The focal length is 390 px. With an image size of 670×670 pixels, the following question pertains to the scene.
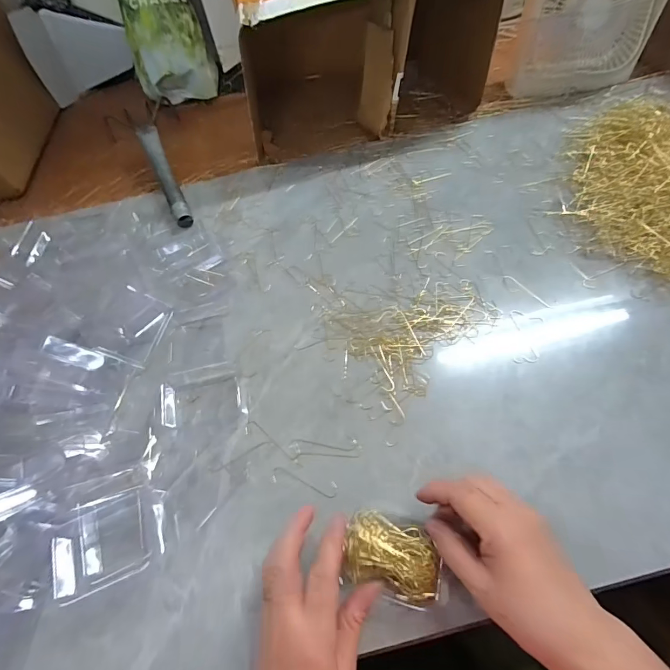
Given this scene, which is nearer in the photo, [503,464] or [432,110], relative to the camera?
[503,464]

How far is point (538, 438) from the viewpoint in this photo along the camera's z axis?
36.5 cm

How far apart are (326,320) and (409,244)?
0.499ft

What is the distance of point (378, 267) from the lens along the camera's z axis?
0.487 metres

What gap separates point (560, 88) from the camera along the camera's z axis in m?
0.660

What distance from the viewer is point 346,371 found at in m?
0.415

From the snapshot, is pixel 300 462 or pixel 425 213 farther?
pixel 425 213

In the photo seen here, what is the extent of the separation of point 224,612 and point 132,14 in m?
0.849

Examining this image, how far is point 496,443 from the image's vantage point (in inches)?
14.33

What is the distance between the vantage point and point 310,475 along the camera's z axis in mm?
365

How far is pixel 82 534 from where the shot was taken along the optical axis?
1.106 feet

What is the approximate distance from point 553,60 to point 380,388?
2.063 feet

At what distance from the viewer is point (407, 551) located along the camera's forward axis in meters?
0.309

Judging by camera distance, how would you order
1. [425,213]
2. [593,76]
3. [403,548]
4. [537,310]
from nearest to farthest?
[403,548], [537,310], [425,213], [593,76]

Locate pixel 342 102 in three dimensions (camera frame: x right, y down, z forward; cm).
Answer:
(1.4, -41.8, 70.9)

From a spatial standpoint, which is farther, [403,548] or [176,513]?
[176,513]

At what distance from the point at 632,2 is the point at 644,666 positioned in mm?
813

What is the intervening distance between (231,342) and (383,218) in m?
0.260

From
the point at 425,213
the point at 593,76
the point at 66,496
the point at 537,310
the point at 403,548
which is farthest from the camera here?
the point at 593,76

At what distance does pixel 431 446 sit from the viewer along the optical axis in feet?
1.209

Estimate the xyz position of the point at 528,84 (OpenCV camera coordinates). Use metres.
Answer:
(0.328, -0.422, 0.667)

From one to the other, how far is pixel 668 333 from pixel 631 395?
3.34 inches

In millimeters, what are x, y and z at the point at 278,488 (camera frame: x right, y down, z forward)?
(-52, 140, 361)
